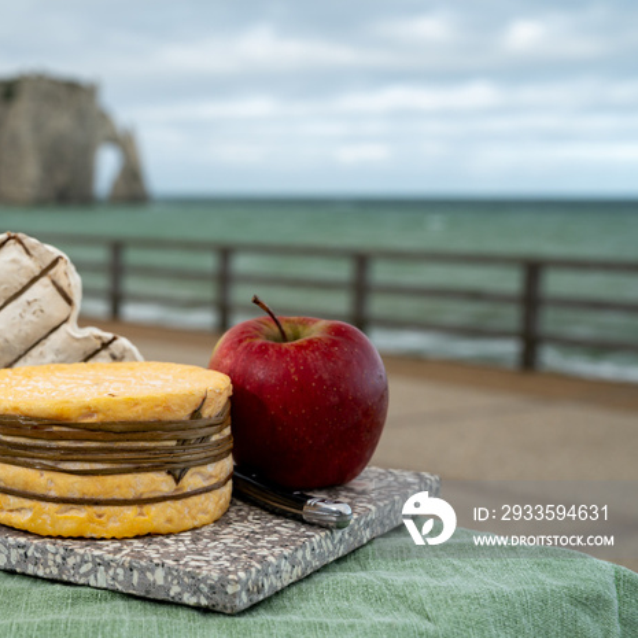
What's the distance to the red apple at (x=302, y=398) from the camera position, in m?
0.655 m
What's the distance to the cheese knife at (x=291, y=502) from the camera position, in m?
0.633 m
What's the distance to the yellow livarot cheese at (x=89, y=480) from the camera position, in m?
0.595 m
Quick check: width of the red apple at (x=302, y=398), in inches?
3.1 in
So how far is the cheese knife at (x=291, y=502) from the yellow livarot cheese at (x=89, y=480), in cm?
9.8 cm
